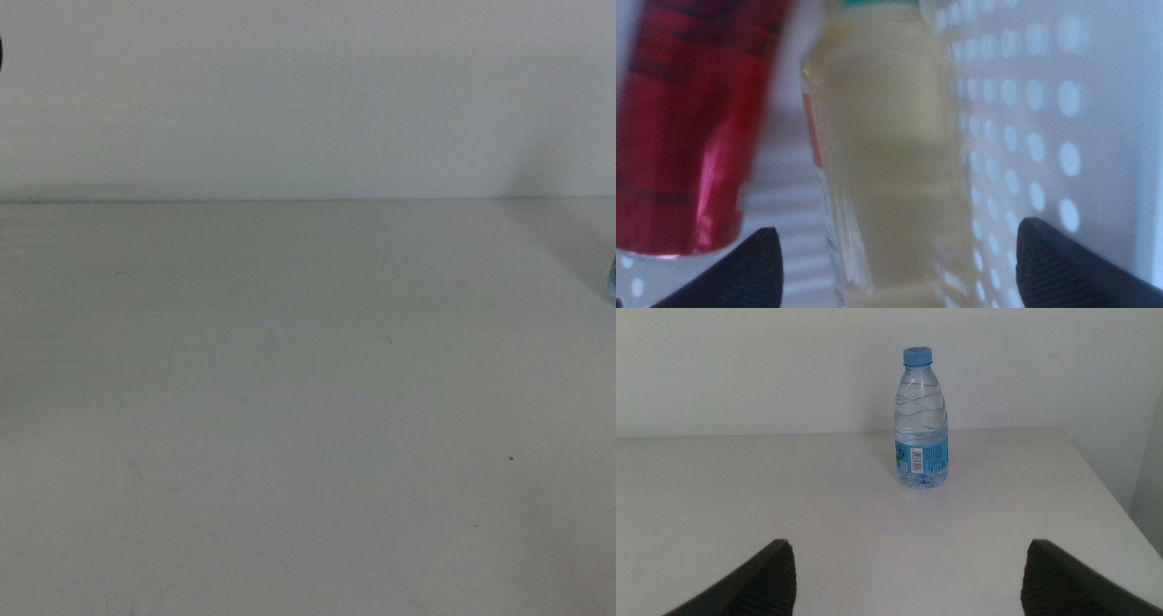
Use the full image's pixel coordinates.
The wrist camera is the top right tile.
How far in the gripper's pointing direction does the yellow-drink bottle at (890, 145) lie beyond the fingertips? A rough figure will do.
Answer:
8 centimetres
